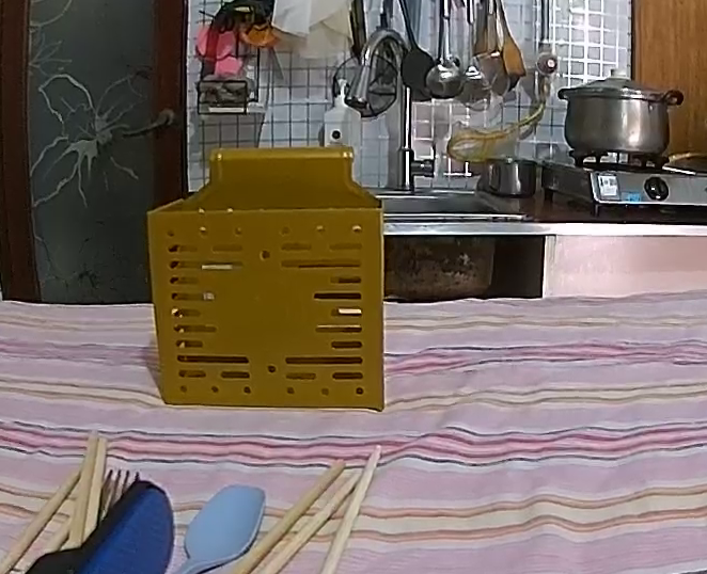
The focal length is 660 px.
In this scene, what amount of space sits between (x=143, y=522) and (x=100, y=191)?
1.830 metres

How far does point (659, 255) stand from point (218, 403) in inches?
43.04

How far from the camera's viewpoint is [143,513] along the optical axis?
9.7 cm

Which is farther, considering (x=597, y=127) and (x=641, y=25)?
(x=641, y=25)

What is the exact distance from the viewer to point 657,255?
1.247 metres

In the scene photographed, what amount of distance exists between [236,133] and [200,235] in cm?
135.7

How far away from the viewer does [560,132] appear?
166.9 centimetres

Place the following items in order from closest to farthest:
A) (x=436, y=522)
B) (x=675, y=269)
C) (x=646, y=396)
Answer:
(x=436, y=522) < (x=646, y=396) < (x=675, y=269)

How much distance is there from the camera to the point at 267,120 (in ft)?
5.541

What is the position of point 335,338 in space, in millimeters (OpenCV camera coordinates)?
(-11, 33, 418)

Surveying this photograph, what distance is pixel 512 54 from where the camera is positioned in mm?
1585

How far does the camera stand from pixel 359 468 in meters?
0.341

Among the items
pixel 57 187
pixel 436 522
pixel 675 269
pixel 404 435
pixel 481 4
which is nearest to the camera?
pixel 436 522

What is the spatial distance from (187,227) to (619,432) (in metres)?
0.293

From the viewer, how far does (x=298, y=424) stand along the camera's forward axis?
1.295 feet

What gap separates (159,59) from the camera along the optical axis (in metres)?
1.663

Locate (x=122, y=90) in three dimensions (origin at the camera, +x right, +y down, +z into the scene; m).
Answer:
(-0.651, -0.538, 1.693)

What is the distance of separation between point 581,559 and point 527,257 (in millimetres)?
1042

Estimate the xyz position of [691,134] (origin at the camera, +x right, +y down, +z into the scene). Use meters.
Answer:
(0.954, -0.442, 1.669)

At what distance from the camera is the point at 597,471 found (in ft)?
1.054

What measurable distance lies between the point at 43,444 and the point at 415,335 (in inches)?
12.03

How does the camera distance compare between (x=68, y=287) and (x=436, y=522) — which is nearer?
(x=436, y=522)

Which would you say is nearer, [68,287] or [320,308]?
[320,308]
